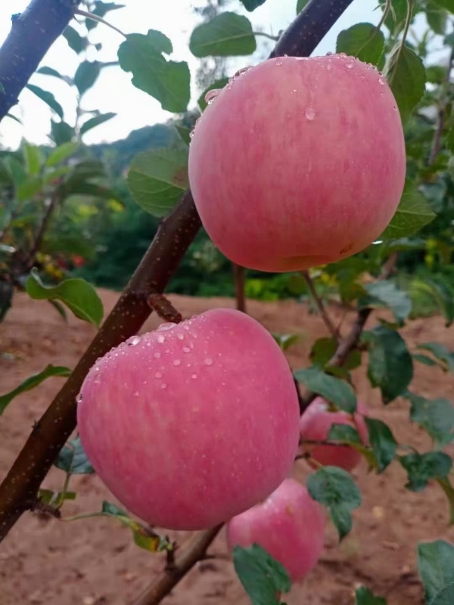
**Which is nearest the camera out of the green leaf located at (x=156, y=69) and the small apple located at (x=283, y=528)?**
The green leaf

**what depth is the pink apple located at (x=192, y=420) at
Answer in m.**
About 0.37 meters

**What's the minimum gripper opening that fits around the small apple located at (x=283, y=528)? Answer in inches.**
About 3 inches

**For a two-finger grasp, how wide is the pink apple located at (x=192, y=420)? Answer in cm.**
About 9 centimeters

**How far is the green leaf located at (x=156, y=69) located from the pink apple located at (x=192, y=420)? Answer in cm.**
About 20 centimeters

